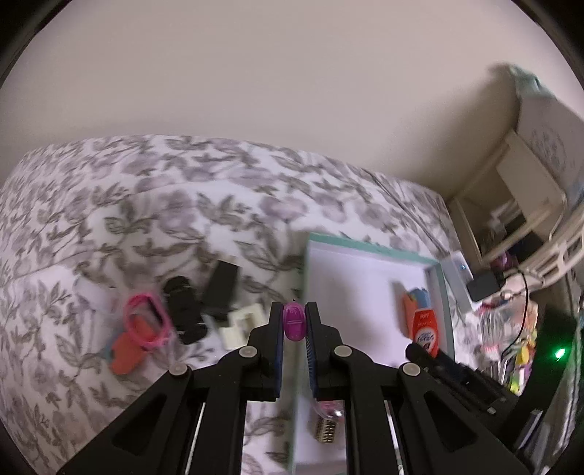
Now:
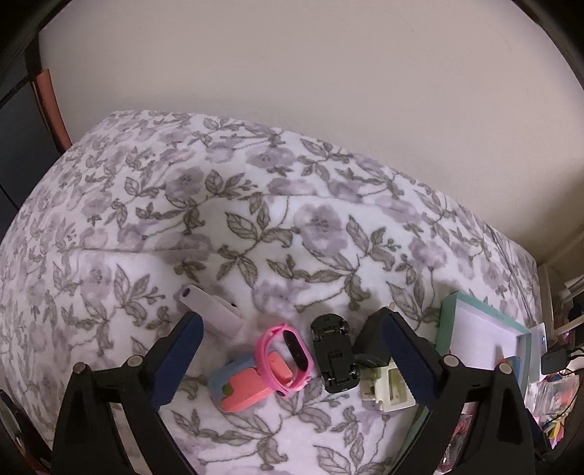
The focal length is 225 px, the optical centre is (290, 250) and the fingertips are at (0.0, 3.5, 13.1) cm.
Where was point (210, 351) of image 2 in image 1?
[102, 329]
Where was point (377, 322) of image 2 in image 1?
[214, 276]
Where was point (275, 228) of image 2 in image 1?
[138, 220]
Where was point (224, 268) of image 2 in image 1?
[102, 260]
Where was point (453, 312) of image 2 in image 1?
[308, 255]
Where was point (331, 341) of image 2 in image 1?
[178, 299]
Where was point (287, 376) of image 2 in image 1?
[148, 334]
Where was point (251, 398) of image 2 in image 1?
[130, 359]
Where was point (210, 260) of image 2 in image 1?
[93, 257]
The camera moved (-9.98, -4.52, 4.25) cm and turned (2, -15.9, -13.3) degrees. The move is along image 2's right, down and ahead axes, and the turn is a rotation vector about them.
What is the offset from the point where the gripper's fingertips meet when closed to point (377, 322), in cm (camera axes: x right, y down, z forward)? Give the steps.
Same point in image 1: (214, 276)
Lens distortion: too large to triangulate
Depth by eye ≈ 18.4 cm
Right of the camera ≈ 7.8 cm
Down from the camera ≈ 6.4 cm
From the fingertips = (right, down, depth) − fingertips = (7.8, 6.4, 18.4) − (0.0, 3.5, 13.1) = (7.8, 2.9, 5.3) cm
Between the fingers? no
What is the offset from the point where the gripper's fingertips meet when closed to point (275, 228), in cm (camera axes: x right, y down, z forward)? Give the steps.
Same point in image 1: (138, 220)
Lens distortion: too large to triangulate
Depth by eye ≈ 25.9 cm
Right of the camera = (x − centre x) × depth / focal length = (275 − 290) × 25.9 / 225 = -1.7 cm
Down from the camera = (y − centre y) × depth / focal length = (228 − 250) × 25.9 / 225 = -2.5 cm
From the fingertips = (right, down, depth) − fingertips = (-1.7, -2.5, 25.9) − (0.0, 3.5, 13.1) = (-1.7, -6.0, 12.8) cm
Between the fingers? no
